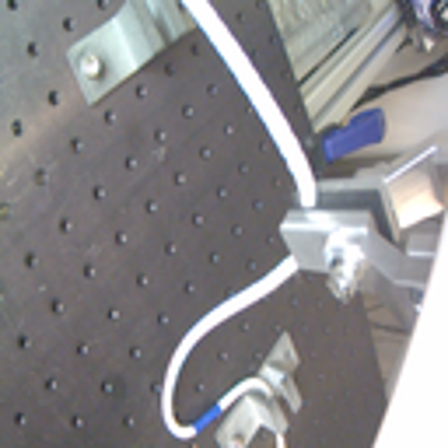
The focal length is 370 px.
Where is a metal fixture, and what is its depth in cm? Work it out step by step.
Position in the image: (141, 29)
Endpoints: (110, 23), (143, 65)
Apparent size = sqrt((143 - 110)^2 + (65 - 23)^2) = 53 px
Real size ≈ 3.0 cm
Depth = focal length * real size / apparent size = 370 * 3.0 / 53 = 20.9 cm
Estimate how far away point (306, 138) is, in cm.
31.3
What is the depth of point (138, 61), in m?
0.213
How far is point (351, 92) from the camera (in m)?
0.376
